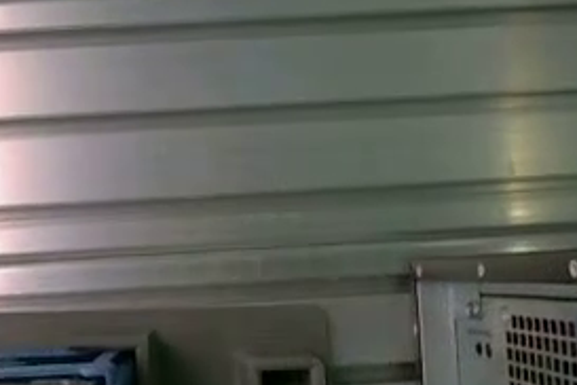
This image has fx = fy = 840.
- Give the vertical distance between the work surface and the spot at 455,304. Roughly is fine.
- 17 mm
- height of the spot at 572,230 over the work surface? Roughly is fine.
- 0 mm
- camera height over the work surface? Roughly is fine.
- 376 mm
